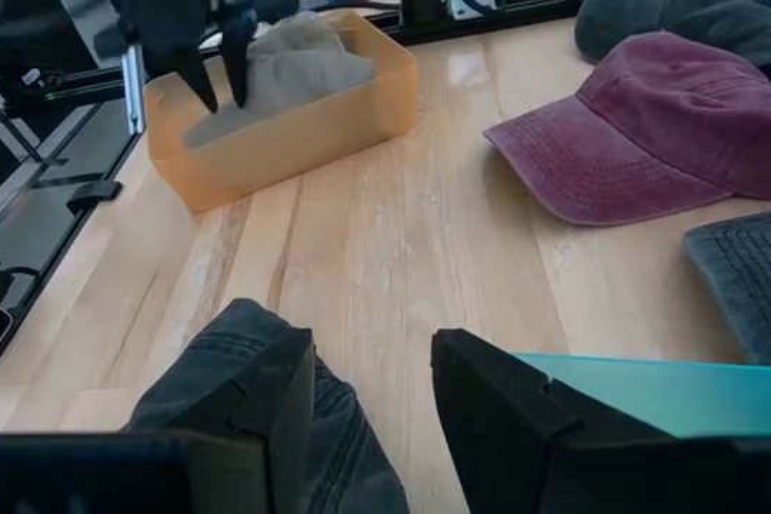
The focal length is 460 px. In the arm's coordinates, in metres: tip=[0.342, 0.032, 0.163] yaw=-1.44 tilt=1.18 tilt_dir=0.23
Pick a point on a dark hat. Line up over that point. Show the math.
Dark hat: pixel (736, 26)
Spot straight below the gripper: below the image
Offset right in the image ~ 0.294 m
Offset up in the image ~ 0.321 m
Image right, in the arm's axes = (cos(yaw), sin(yaw)) = (cos(-1.44), sin(-1.44)) = (0.130, -0.991)
Image up, in the arm's axes = (-sin(yaw), cos(yaw)) = (0.991, 0.130)
Move = offset right * image right + offset up * image up = 0.294 * (0.130, -0.991) + 0.321 * (0.991, 0.130) = (0.356, -0.250) m
Goal = tip + move = (0.342, 0.032) + (0.356, -0.250) = (0.698, -0.218) m
Distance to move = sqrt(0.356**2 + (-0.250)**2) = 0.435 m
Already lined up (within 0.02 m)? 0.435 >= 0.02, so no
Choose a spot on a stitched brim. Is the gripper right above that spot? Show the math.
Stitched brim: pixel (600, 183)
Spot straight below the gripper: below the image
Offset right in the image ~ 0.148 m
Offset up in the image ~ 0.195 m
Image right, in the arm's axes = (cos(yaw), sin(yaw)) = (cos(-1.44), sin(-1.44)) = (0.130, -0.991)
Image up, in the arm's axes = (-sin(yaw), cos(yaw)) = (0.991, 0.130)
Move = offset right * image right + offset up * image up = 0.148 * (0.130, -0.991) + 0.195 * (0.991, 0.130) = (0.212, -0.121) m
Goal = tip + move = (0.342, 0.032) + (0.212, -0.121) = (0.554, -0.089) m
Distance to move = sqrt(0.212**2 + (-0.121)**2) = 0.244 m
Lined up (within 0.02 m)? 0.244 >= 0.02, so no
